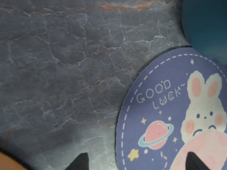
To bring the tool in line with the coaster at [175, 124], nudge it right.
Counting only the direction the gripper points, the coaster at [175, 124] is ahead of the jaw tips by 5.0 centimeters.
